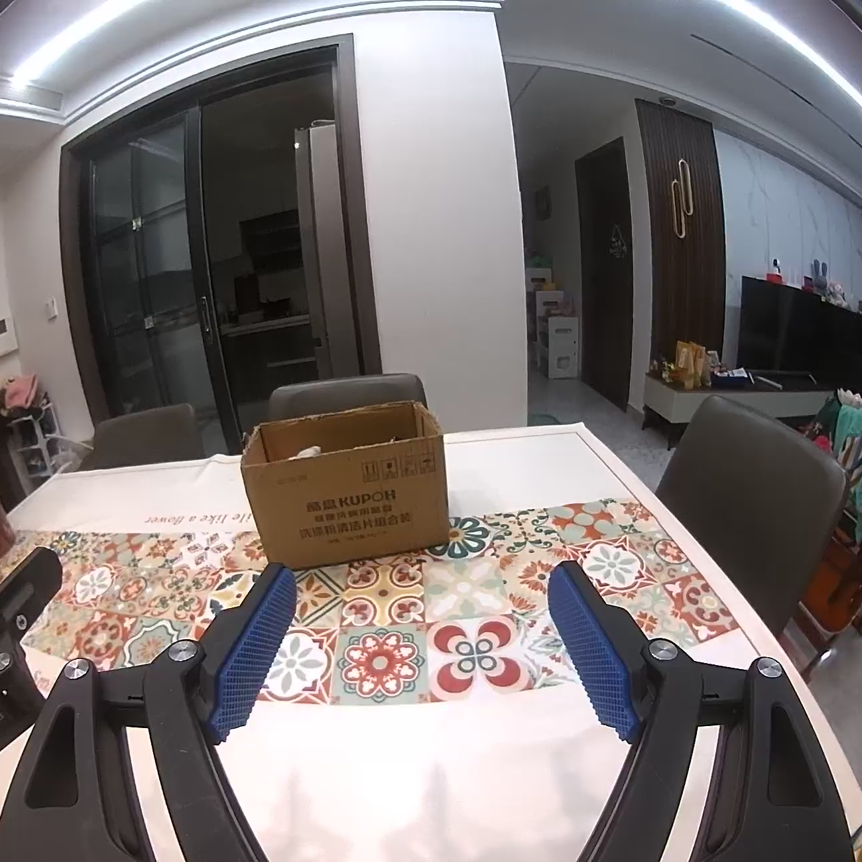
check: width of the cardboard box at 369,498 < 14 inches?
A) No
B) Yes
B
